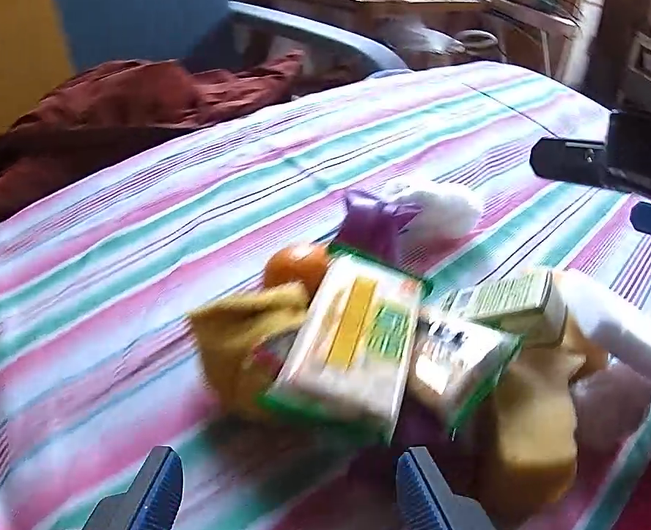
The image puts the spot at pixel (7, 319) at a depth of 264 millimeters.
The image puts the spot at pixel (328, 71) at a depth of 767 millimeters.
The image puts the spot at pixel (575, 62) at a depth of 1926 millimeters.
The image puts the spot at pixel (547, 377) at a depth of 198 millimeters.
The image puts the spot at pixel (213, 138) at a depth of 441 millimeters.
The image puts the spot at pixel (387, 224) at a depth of 306 millimeters.
